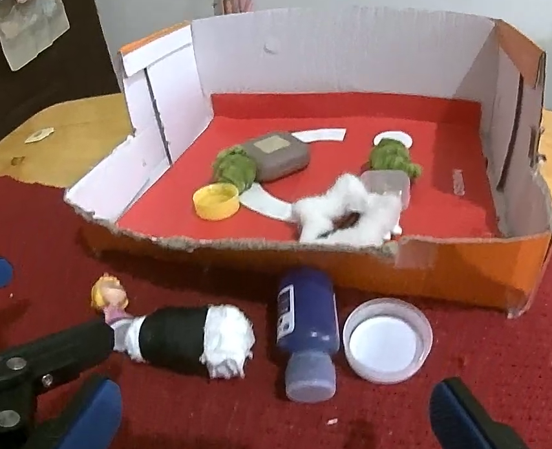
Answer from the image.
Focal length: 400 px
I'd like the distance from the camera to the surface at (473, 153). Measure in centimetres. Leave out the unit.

29.0

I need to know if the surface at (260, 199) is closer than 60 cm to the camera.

yes

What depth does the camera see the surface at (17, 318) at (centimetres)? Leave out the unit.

22.0

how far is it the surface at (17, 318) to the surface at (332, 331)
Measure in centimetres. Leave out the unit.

20.5

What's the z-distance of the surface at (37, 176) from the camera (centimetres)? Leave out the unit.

39.4

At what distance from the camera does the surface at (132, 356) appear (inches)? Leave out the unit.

7.0

